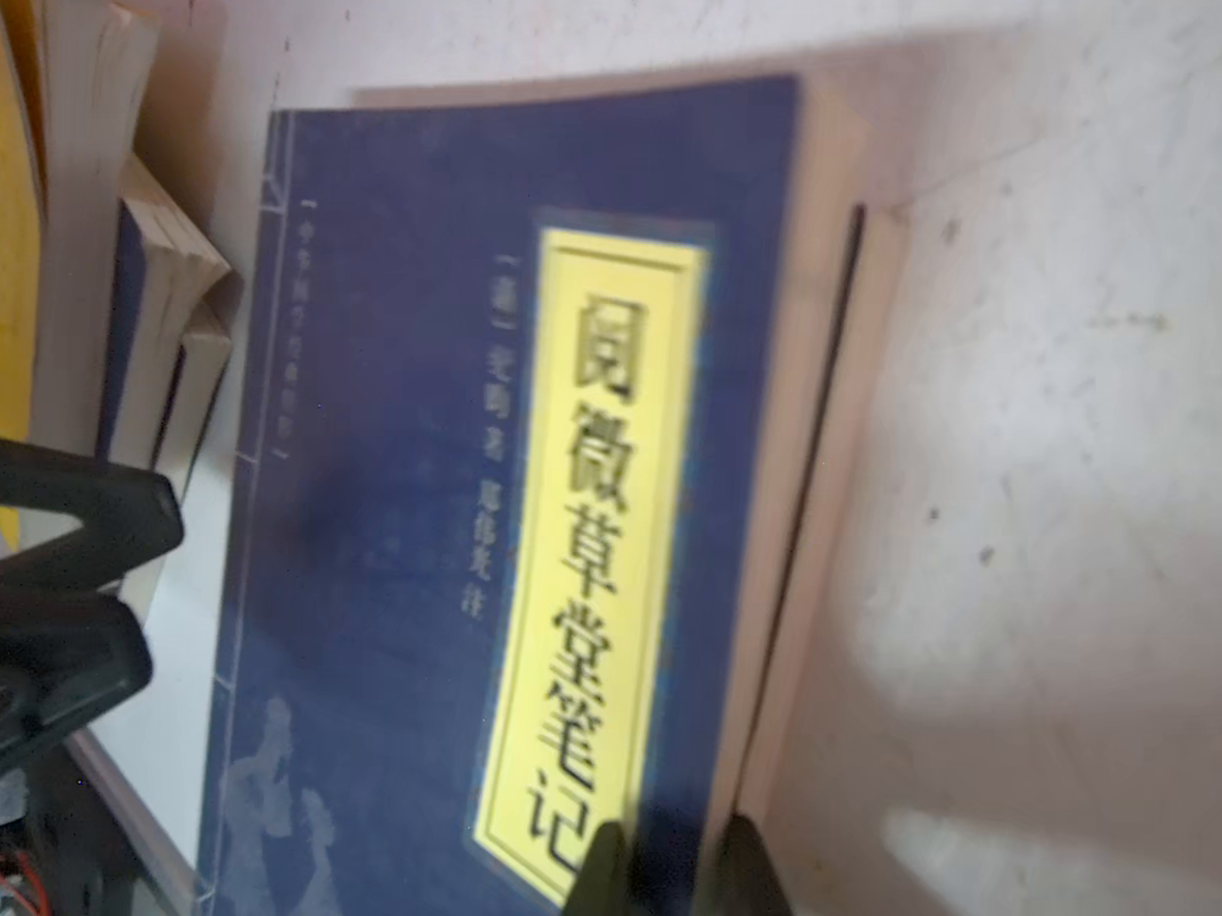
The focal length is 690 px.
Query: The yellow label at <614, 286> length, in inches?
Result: 3.8 inches
